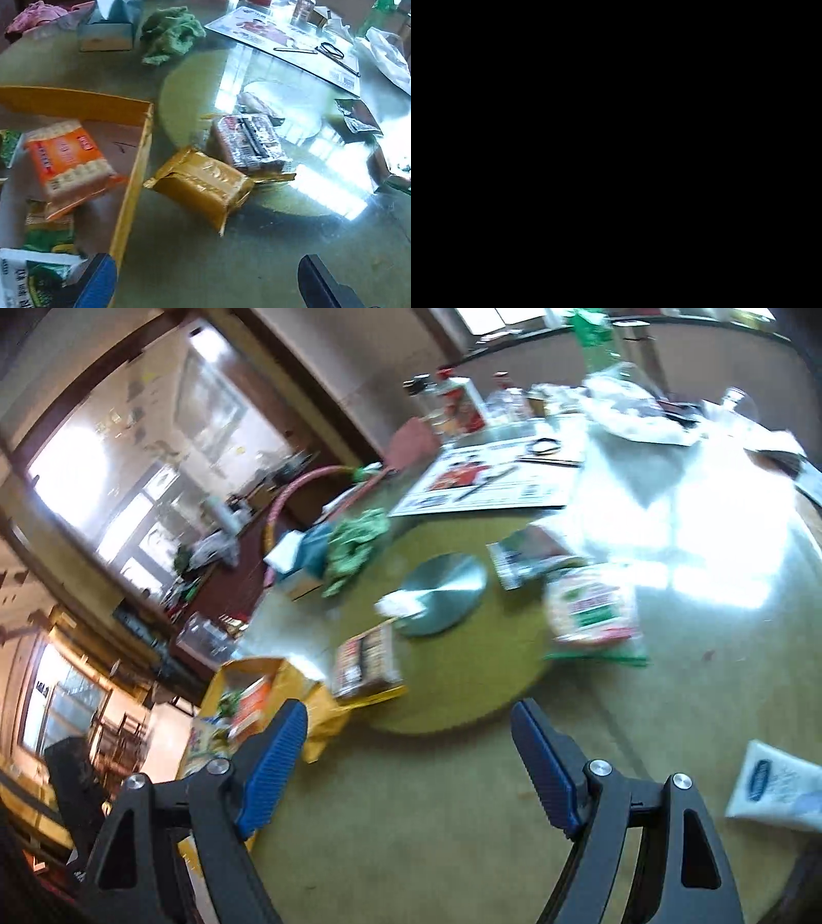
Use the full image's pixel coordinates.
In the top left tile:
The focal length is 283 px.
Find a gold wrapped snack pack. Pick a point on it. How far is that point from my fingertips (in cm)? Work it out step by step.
Where the fingertips would meet: at (206, 254), depth: about 13.1 cm
Gold wrapped snack pack: at (201, 188), depth: about 22.4 cm
Ahead = object depth - fingertip depth = 22.4 - 13.1 = 9.3 cm
Right of the fingertips: about -0.4 cm
Down from the fingertips: about -2.9 cm
Total distance = sqrt(ahead^2 + right^2 + down^2) = sqrt(9.3^2 + (-0.4)^2 + (-2.9)^2) = 9.7 cm
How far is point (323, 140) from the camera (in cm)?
34.8
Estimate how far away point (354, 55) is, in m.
0.568
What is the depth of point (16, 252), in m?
0.155
